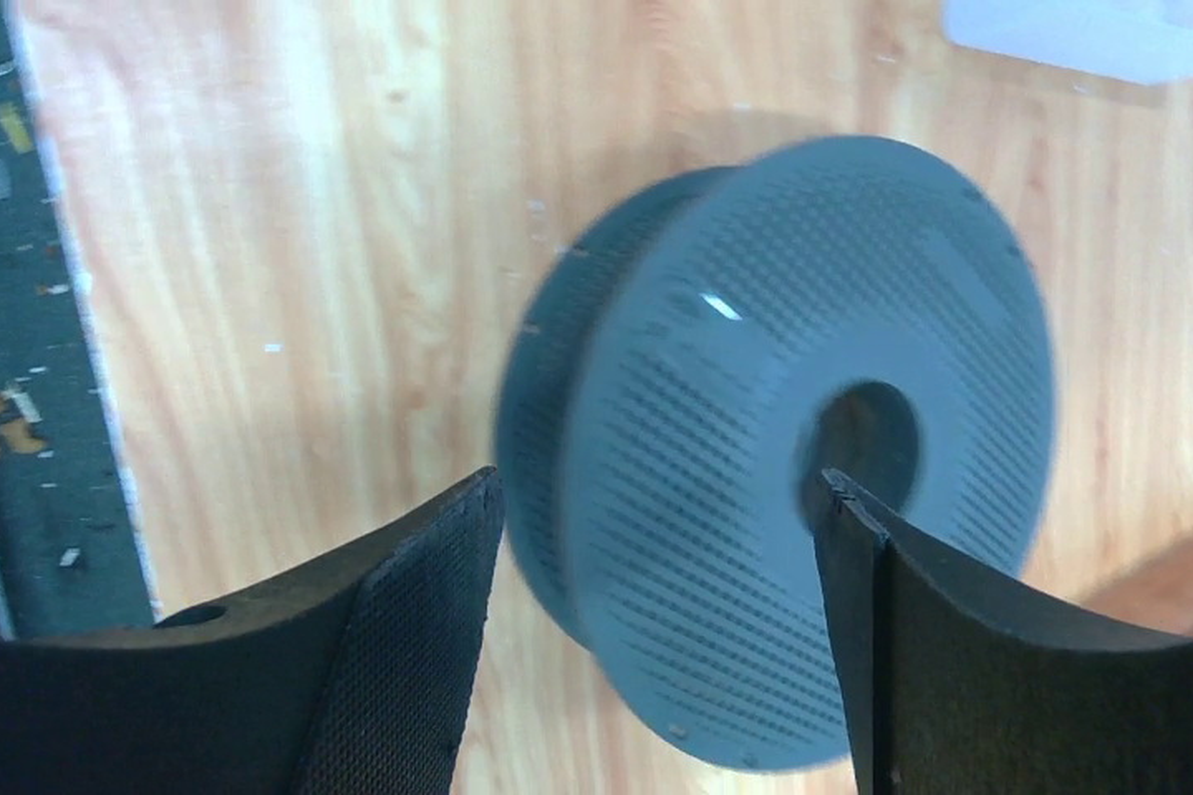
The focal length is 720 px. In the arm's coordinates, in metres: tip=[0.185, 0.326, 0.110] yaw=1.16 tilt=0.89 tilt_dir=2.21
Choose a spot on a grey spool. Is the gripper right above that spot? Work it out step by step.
Grey spool: at (786, 327)
Where the gripper would land: (599, 459)
Gap right in the image ~ 0.055 m
Gap up in the image ~ 0.032 m
Image right, in the arm's axes = (cos(yaw), sin(yaw)) = (cos(1.16), sin(1.16)) = (0.399, 0.917)
Image up, in the arm's axes = (-sin(yaw), cos(yaw)) = (-0.917, 0.399)
Move = gap right * image right + gap up * image up = 0.055 * (0.399, 0.917) + 0.032 * (-0.917, 0.399) = (-0.007, 0.063) m
New position = tip + move = (0.185, 0.326) + (-0.007, 0.063) = (0.178, 0.389) m
Distance to move = sqrt((-0.007)**2 + 0.063**2) = 0.063 m
Lined up (within 0.02 m)? 0.063 >= 0.02, so no
